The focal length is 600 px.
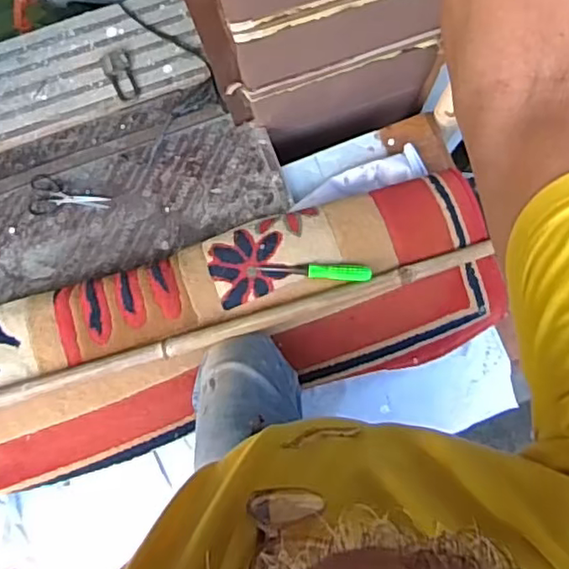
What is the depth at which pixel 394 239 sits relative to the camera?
93.2cm

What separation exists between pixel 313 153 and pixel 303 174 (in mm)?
53

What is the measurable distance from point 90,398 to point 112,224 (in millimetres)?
297

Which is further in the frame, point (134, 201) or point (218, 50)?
point (134, 201)

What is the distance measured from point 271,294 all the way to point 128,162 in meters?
0.373

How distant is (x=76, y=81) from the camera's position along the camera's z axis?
43.25 inches

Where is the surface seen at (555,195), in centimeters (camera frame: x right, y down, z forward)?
(11.6, -3.9, 25.0)

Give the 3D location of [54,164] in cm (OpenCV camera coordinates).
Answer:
(-41.8, -22.3, 108.3)

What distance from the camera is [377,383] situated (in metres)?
1.000

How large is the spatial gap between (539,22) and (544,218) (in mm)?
93

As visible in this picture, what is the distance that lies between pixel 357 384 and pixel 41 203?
63.1 cm

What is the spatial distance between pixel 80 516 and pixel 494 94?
1.007 m

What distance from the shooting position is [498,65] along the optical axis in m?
0.275

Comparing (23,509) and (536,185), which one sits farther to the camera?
(23,509)

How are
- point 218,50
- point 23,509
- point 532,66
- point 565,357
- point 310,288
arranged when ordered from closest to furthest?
point 565,357, point 532,66, point 218,50, point 310,288, point 23,509

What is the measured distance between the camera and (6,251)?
106.0cm

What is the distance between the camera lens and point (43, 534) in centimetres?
104.7

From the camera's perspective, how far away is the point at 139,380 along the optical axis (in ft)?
3.122

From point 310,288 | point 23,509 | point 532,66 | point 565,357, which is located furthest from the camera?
point 23,509

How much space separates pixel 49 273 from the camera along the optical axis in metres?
1.060

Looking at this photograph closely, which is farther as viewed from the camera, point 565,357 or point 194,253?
point 194,253

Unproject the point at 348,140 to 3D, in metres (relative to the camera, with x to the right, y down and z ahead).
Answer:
(0.121, -0.273, 1.089)

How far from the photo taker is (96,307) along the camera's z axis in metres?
0.953
